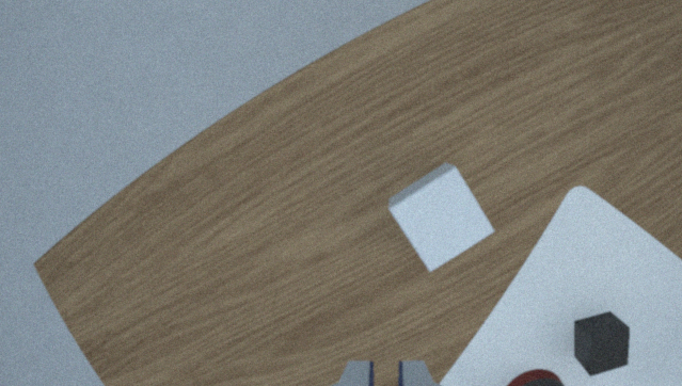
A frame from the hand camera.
As far as I can tell, pixel (254, 83) is 89.8 cm from the camera.
As far as I can tell, the cube at (601, 342) is 24.8 cm from the camera.
As far as I can tell, pixel (164, 215) is 31.1 cm from the camera.
As far as I can tell, the block at (440, 215) is 24.0 cm from the camera.
As far as I can tell, pixel (289, 37) is 87.7 cm from the camera.
As far as I can tell, pixel (541, 318) is 28.5 cm from the camera.
Of pixel (669, 96) and pixel (27, 228), the shallower in depth is pixel (669, 96).
The segment joining the cube at (601, 342) and the block at (440, 215) has a length of 15.9 cm.
